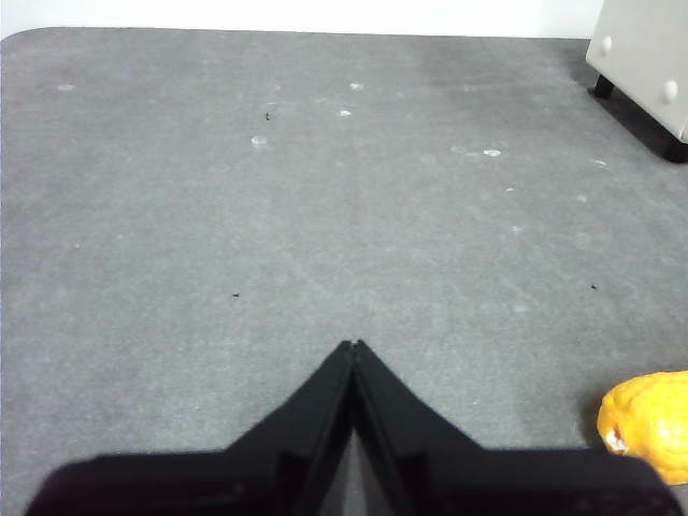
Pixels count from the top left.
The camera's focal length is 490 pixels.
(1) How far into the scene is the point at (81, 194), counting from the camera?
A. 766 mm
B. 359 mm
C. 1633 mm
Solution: B
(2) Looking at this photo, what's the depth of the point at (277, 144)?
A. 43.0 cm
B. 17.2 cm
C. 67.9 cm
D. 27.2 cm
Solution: A
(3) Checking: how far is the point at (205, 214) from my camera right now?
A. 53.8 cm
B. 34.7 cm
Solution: B
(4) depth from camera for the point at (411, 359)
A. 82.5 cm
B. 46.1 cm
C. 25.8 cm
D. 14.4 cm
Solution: C
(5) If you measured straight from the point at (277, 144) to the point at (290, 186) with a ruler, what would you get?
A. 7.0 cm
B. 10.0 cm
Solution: A
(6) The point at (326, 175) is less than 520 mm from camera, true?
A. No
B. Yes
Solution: B
